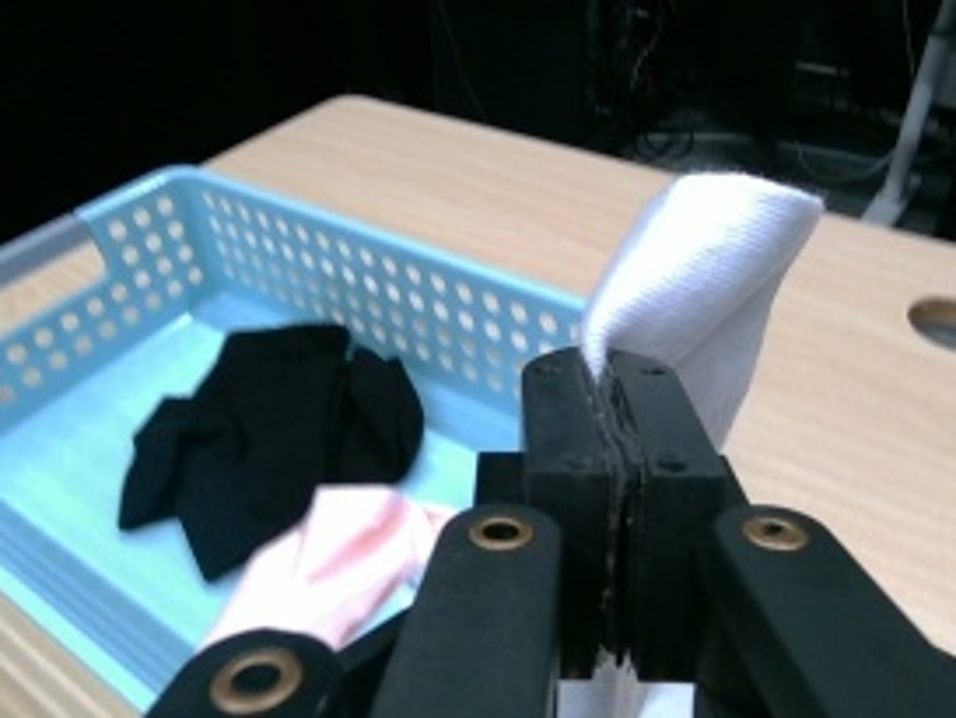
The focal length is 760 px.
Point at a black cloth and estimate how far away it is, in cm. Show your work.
Position in the image: (271, 425)
Edges: (120, 512), (401, 361)
Size in the image = √((401 − 120)² + (512 − 361)²) = 319 px
Actual size ≈ 14.3 cm
Distance = focal length × actual size / size in the image = 760 × 14.3 / 319 = 34.1 cm
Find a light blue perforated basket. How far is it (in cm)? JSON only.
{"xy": [229, 239], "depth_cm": 43.3}
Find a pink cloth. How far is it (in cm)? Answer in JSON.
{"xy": [334, 562], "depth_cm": 29.8}
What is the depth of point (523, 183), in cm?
56.7
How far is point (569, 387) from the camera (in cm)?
10.3
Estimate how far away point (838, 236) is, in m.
0.50
